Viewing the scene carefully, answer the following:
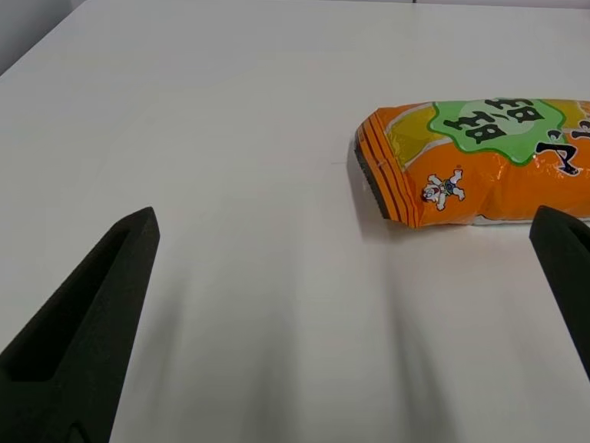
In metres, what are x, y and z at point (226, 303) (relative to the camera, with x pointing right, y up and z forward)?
(-0.032, -0.038, 0.231)

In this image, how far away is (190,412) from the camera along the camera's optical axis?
18.8 centimetres

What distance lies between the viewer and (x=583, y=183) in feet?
0.809

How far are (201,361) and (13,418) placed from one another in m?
0.144

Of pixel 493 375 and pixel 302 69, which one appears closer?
pixel 493 375

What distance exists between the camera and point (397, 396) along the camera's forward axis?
0.192 metres

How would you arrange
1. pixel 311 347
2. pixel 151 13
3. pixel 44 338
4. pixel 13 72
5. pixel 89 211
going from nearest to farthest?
pixel 44 338, pixel 311 347, pixel 89 211, pixel 13 72, pixel 151 13

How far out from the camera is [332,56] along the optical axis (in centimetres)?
46.3

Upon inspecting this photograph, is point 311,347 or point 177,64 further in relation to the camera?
point 177,64

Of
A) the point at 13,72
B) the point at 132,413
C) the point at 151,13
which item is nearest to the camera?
the point at 132,413

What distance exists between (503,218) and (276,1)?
442 mm

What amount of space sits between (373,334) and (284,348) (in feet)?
0.131

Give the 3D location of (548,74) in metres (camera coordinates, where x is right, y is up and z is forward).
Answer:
(0.225, 0.129, 0.434)

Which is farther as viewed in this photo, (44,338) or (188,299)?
(188,299)

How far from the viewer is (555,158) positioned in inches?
9.78

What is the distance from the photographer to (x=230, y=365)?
0.204 m

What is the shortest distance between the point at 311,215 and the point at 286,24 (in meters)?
0.321

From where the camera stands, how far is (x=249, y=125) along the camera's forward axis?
361 millimetres

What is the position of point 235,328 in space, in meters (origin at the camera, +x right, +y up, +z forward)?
(-0.026, -0.047, 0.220)

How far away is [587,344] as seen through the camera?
0.310ft

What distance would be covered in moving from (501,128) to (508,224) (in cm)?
5.5

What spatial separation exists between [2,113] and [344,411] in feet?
1.110

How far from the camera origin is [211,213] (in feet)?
0.929
